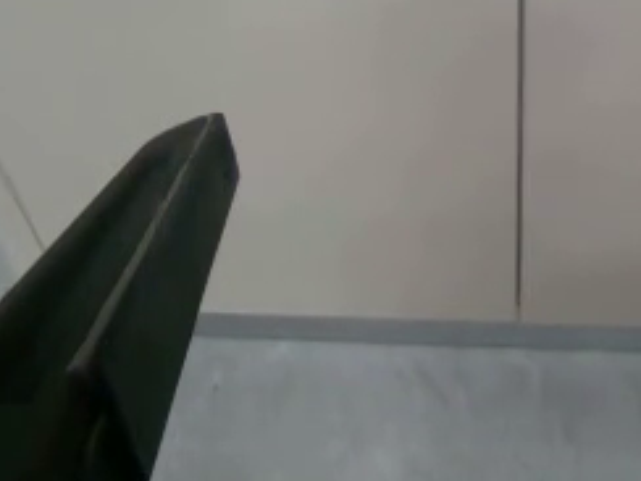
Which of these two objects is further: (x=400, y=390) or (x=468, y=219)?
(x=400, y=390)

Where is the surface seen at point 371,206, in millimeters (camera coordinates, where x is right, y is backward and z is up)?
(40, -638, 26)

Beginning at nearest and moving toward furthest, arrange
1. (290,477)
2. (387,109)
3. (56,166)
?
1. (387,109)
2. (56,166)
3. (290,477)

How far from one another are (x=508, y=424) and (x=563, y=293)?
14.5 cm

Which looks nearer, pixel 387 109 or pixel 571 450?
pixel 387 109

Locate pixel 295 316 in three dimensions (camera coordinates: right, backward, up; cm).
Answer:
(-1.8, -82.3, -6.9)

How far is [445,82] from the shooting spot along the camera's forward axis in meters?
0.537

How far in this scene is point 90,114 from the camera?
61.2 cm

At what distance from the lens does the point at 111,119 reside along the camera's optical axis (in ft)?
2.011

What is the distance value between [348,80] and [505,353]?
1.184 feet

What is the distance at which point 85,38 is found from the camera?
0.563 metres

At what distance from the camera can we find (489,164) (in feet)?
1.919

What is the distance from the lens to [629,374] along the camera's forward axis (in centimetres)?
76.1

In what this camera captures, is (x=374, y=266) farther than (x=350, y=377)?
No

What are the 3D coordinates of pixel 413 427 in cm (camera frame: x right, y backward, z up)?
(8.6, -77.3, -16.4)

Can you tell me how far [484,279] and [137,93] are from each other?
294mm

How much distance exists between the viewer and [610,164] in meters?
0.565

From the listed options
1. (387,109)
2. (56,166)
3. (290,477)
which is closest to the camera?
(387,109)

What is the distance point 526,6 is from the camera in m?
0.482

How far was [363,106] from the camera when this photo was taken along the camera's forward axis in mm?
565

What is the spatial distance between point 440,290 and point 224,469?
0.248 metres

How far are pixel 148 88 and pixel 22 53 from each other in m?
0.078

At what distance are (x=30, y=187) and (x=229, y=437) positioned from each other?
276 millimetres
